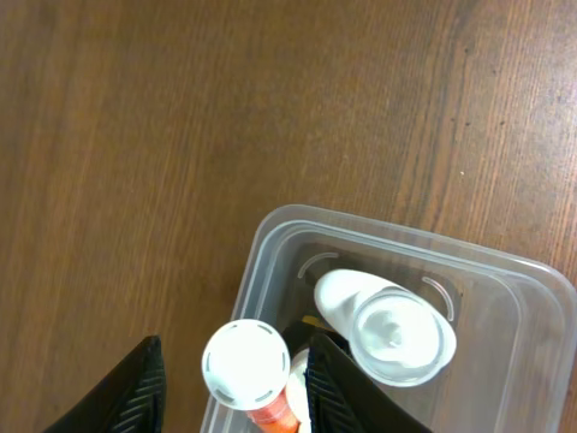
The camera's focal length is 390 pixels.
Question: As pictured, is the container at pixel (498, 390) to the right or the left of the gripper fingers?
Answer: Right

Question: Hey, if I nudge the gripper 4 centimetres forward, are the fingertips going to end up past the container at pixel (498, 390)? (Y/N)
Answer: N

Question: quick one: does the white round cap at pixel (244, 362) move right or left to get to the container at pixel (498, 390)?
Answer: Right

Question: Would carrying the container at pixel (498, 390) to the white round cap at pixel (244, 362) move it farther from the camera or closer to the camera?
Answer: Closer

